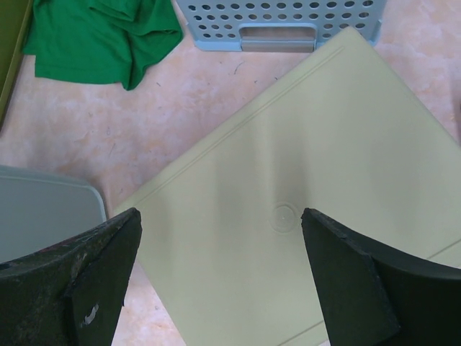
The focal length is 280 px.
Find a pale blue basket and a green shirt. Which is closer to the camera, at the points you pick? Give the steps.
Pale blue basket: pixel (218, 23), depth ≈ 29.4 cm
Green shirt: pixel (83, 41), depth ≈ 37.3 cm
Compare the depths: 29.4 < 37.3
Closer to the camera: pale blue basket
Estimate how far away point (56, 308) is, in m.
0.074
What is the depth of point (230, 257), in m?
0.235
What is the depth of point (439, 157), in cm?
20.1
